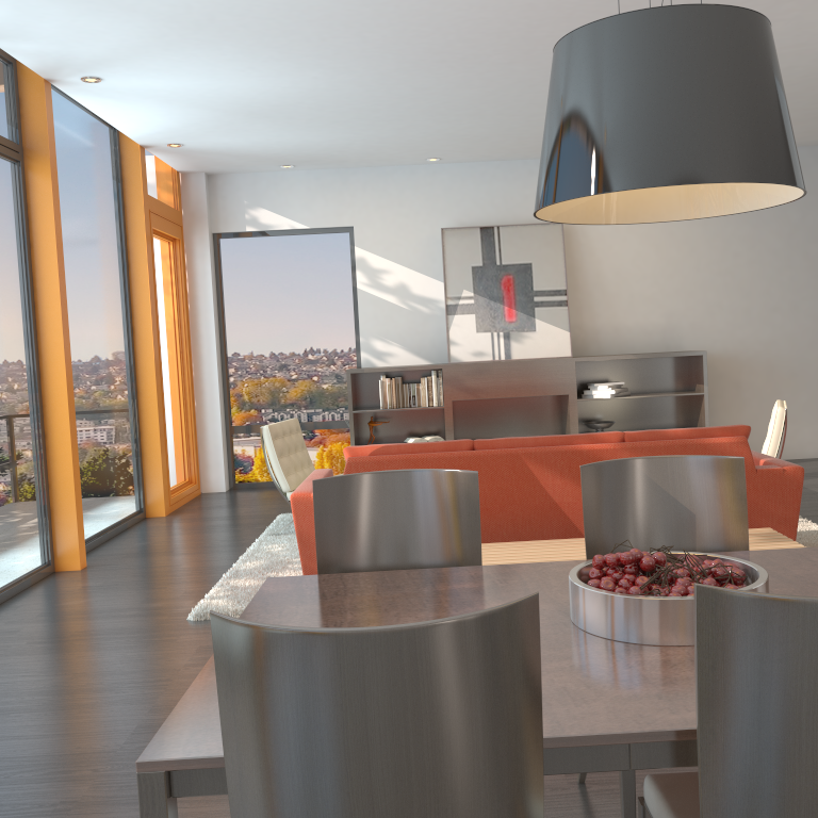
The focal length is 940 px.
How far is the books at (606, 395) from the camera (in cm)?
908.7
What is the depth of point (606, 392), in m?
9.065
